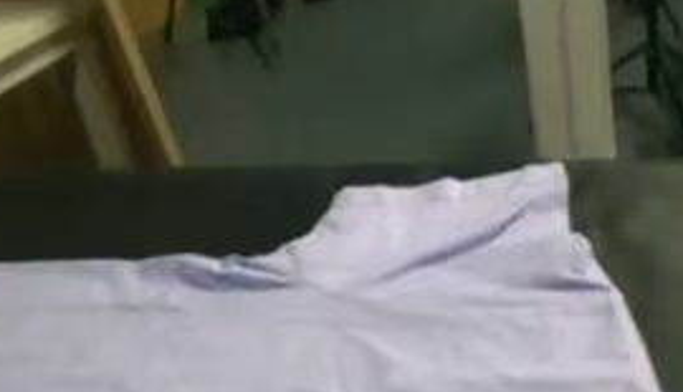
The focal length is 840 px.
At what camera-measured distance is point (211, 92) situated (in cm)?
337.9

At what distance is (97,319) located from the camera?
0.48 metres

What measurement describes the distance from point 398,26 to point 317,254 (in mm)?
3246

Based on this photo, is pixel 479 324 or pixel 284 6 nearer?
pixel 479 324

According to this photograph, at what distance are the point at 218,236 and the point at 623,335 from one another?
0.27 meters

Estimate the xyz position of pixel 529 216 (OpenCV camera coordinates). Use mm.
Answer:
(114, 12, 492)

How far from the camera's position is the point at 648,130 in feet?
7.42

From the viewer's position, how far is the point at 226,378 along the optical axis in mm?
414

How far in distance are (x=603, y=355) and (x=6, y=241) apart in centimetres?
42.1

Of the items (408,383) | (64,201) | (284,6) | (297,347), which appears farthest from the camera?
(284,6)

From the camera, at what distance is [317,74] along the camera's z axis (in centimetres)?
332.8

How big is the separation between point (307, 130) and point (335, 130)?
103 mm

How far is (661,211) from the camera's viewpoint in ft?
1.52

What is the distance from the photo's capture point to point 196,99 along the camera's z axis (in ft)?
10.90

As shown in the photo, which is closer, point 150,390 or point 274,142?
point 150,390

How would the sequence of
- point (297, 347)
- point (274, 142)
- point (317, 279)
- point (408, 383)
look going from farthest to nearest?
point (274, 142), point (317, 279), point (297, 347), point (408, 383)

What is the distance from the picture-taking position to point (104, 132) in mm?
1394

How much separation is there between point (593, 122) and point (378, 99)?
5.968ft

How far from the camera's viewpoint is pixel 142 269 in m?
0.52

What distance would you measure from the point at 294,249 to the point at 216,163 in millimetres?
2321

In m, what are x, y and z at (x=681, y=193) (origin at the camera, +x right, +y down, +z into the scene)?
(0.202, -0.002, 0.473)

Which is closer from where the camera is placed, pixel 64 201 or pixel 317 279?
pixel 317 279

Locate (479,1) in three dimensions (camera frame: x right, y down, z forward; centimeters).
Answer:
(62.6, -86.9, 374.4)
